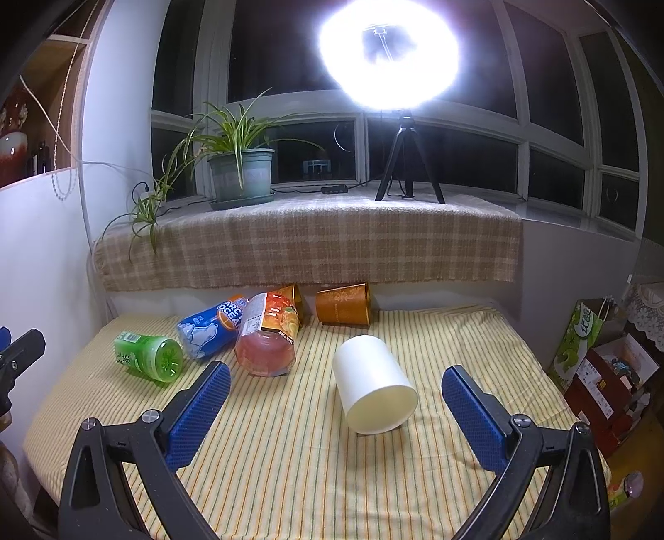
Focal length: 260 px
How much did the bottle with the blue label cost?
I can't tell its price from the photo.

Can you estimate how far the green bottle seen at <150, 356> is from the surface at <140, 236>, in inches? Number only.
10.9

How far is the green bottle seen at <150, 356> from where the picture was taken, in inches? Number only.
10.9

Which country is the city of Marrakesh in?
Morocco

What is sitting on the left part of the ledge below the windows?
It is a potted plant with long, narrow green leaves.

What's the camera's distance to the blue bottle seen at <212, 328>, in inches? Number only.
13.8

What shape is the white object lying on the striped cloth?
Cylindrical

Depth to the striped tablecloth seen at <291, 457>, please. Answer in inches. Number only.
8.8

